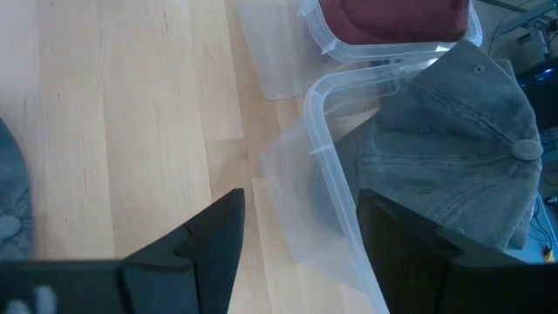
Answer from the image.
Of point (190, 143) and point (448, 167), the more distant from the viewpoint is point (190, 143).
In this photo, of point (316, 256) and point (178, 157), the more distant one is point (316, 256).
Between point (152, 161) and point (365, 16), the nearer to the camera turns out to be point (365, 16).
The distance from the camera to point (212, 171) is 30.9cm.
